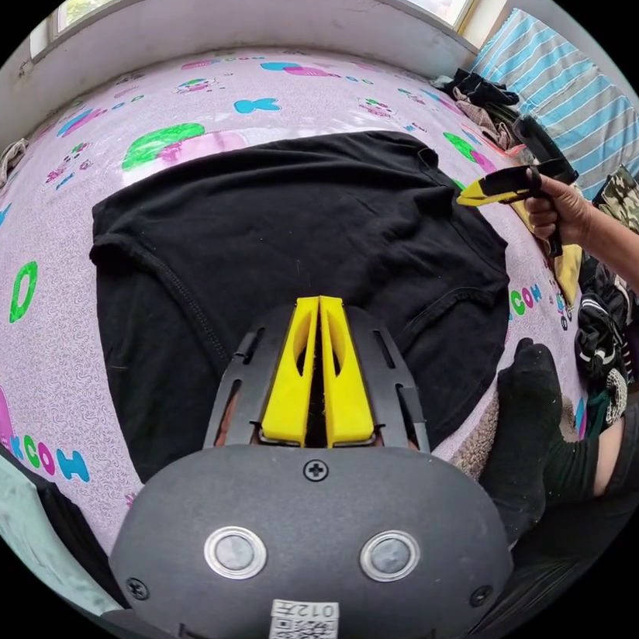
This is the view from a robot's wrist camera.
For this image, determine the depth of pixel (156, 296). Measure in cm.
14.6 centimeters
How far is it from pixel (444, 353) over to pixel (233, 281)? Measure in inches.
7.8 inches
